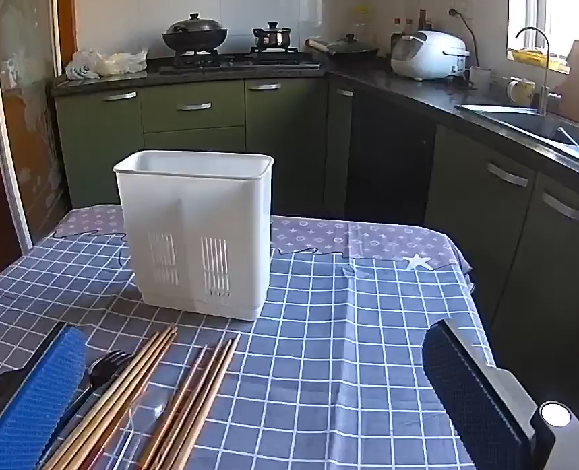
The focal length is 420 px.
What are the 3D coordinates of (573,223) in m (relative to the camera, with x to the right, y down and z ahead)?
(0.550, -0.014, 0.664)

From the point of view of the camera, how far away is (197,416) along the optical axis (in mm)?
306

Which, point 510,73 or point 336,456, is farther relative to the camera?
point 510,73

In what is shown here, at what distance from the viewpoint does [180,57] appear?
1891mm

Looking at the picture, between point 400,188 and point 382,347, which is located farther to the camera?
point 400,188

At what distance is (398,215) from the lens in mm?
1421

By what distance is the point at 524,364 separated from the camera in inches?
32.51

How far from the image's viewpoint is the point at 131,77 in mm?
1703

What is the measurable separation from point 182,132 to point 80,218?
4.211 ft

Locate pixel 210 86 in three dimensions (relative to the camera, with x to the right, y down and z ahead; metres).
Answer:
(-0.344, -0.661, 1.744)

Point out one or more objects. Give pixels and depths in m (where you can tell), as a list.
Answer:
- white slotted utensil holder (200, 231): 0.371 m
- wok (195, 34): 1.751 m
- blue checked tablecloth (347, 376): 0.354 m
- clear plastic spoon (141, 417)
- black plastic fork (98, 380): 0.324 m

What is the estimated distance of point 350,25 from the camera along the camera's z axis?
225.6 cm

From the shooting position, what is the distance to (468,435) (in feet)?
0.258

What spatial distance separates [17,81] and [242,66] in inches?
39.85

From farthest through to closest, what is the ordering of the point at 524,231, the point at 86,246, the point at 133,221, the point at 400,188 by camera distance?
the point at 400,188 → the point at 524,231 → the point at 86,246 → the point at 133,221

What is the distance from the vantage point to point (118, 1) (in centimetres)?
186.7

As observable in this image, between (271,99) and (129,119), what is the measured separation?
658mm

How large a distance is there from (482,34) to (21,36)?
189.1 centimetres
